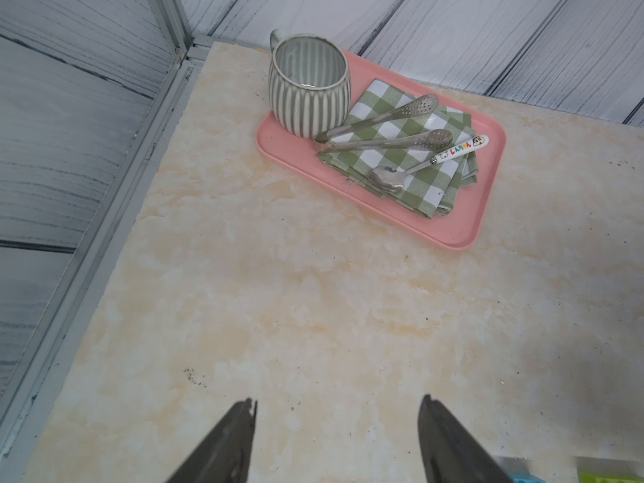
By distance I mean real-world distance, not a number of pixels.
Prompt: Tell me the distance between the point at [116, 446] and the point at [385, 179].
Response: The distance is about 361 millimetres.

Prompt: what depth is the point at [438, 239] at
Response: It's 326 millimetres away.

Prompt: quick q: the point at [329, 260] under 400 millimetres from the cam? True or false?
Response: true

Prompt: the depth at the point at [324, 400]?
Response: Looks like 257 millimetres.

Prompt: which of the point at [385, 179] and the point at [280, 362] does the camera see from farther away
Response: That would be the point at [385, 179].

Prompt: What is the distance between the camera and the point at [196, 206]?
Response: I'd say 327 millimetres.

